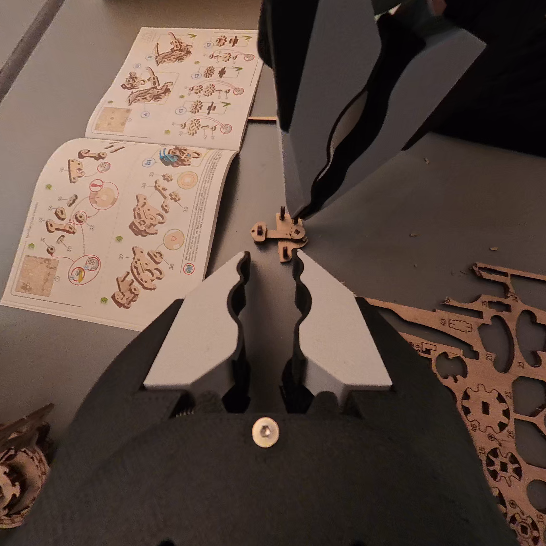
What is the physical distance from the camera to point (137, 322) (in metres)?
0.150

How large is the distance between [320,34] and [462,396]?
6.93 inches

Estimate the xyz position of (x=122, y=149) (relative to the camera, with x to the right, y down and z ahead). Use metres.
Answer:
(-0.119, -0.097, 0.180)

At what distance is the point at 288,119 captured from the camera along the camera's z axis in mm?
90

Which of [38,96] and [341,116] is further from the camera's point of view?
[38,96]

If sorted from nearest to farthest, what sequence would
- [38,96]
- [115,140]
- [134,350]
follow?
[134,350], [115,140], [38,96]

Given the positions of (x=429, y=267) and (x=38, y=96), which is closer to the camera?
(x=429, y=267)

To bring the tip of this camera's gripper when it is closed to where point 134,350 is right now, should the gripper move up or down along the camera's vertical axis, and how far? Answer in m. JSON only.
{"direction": "down", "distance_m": 0.039}

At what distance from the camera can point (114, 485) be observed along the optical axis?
0.043 meters

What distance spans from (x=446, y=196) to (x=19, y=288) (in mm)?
310

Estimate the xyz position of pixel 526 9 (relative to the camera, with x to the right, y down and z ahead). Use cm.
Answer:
(8.0, -8.3, 7.2)

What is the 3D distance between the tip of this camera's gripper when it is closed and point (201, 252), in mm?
48

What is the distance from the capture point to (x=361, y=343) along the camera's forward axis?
2.94 inches

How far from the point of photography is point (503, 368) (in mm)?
129

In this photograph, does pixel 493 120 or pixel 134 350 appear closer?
pixel 134 350

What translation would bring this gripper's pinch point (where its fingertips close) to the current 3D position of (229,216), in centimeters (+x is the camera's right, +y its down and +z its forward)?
(-3.2, -2.8, 1.9)

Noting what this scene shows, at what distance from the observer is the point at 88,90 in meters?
0.222

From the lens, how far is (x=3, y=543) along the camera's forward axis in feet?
0.391

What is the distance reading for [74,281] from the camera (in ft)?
0.519

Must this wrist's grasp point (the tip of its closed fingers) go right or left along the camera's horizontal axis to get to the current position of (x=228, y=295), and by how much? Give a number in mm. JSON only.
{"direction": "left", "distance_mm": 18}

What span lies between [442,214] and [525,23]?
0.331 feet

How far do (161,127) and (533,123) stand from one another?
27.9cm

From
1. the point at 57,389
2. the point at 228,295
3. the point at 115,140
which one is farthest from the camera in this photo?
the point at 115,140

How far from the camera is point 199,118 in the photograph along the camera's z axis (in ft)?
0.650

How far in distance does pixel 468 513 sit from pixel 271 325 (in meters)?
0.110

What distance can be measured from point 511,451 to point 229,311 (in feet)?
0.518

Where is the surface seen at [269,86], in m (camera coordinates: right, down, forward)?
(-0.003, -0.170, 0.209)
